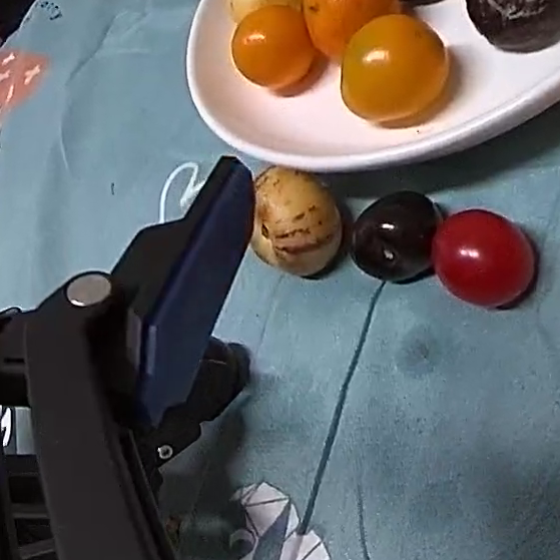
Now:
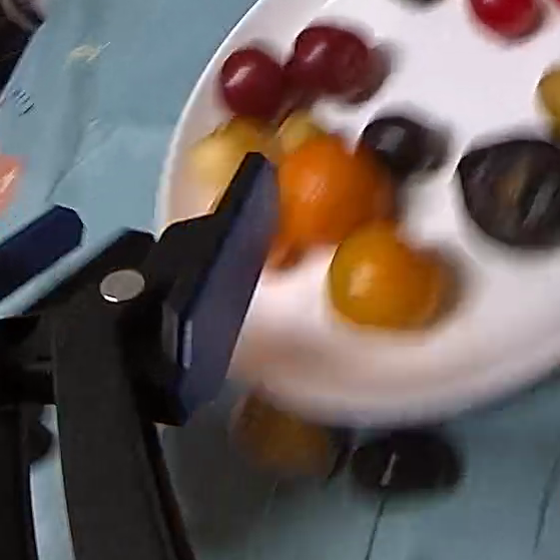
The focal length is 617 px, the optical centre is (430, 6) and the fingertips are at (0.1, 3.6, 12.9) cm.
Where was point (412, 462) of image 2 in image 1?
[412, 240]
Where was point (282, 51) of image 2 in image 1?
out of view
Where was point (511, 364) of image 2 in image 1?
[509, 106]
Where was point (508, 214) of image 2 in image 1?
[508, 0]
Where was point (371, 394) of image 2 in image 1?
[376, 152]
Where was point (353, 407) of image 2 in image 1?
[361, 159]
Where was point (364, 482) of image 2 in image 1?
[364, 265]
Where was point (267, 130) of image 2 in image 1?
out of view
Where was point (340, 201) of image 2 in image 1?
[358, 0]
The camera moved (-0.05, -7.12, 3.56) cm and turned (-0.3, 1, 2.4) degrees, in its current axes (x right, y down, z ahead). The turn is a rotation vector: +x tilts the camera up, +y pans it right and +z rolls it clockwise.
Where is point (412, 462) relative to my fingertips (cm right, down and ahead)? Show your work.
Match in image 1: (412, 240)
Lens distortion: too large to triangulate
Depth by eye ≈ 14.4 cm
Right of the camera ≈ -0.5 cm
Down from the camera ≈ 13.3 cm
Offset = (right, down, depth) − fingertips = (-0.5, 13.3, 14.4) − (0.1, 3.6, 12.9) = (-0.6, 9.7, 1.5) cm
Would the fingertips close on that exact spot? no
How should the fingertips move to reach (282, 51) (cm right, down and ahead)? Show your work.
Match in image 1: out of view, so can't triangulate
Depth by eye ≈ 32.3 cm
Right of the camera ≈ -7.9 cm
Down from the camera ≈ 2.4 cm
Offset = (right, down, depth) − fingertips = (-7.9, 2.4, 32.3) − (0.1, 3.6, 12.9) = (-8.0, -1.2, 19.4) cm
Would the fingertips close on that exact spot? no
